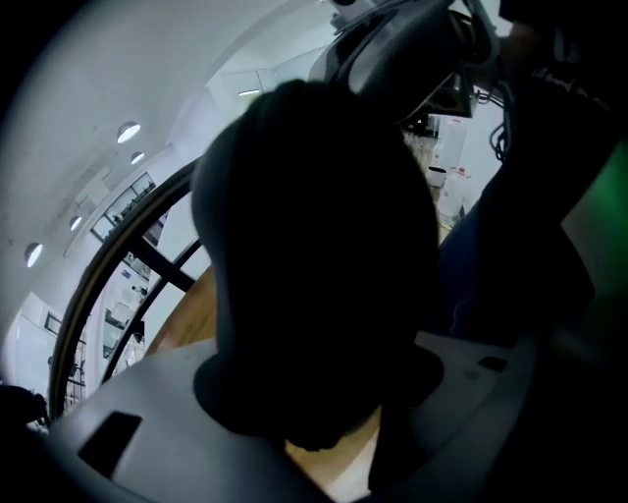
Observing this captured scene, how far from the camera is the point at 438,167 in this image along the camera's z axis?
163.3 cm

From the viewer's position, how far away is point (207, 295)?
36.9 cm

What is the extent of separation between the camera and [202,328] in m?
0.30

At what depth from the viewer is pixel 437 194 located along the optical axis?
1639mm

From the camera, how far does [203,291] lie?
380 millimetres

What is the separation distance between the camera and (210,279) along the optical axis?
405 millimetres

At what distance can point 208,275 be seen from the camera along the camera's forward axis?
418 millimetres

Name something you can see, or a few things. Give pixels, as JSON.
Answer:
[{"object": "glasses case", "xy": [314, 256]}]
